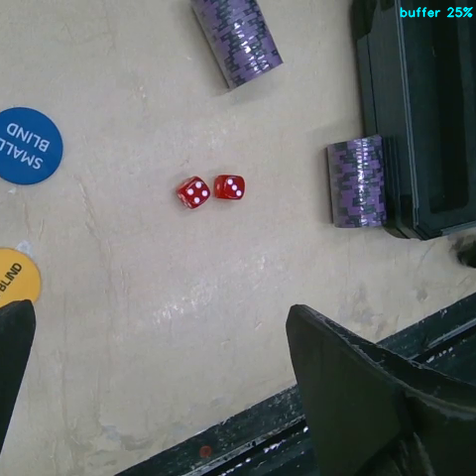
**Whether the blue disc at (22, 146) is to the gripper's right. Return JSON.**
{"result": false}

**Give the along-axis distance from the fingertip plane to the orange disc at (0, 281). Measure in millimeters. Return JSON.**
{"result_mm": 84}

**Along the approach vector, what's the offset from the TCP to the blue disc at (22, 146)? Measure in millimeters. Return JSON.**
{"result_mm": 145}

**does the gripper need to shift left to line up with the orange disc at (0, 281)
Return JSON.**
{"result": true}

